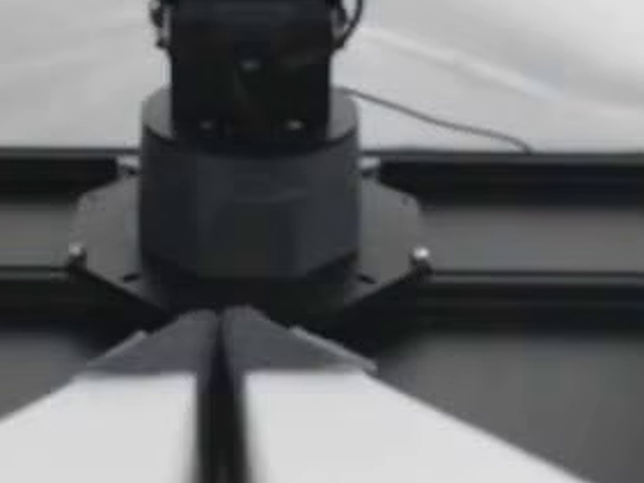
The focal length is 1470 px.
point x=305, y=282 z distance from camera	740 millimeters
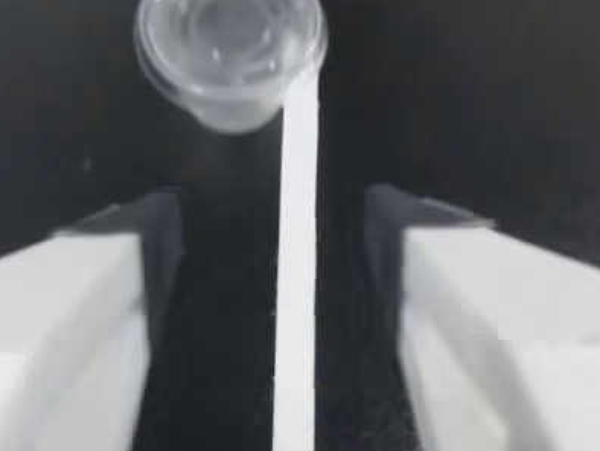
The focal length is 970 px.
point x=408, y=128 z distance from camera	243 millimeters
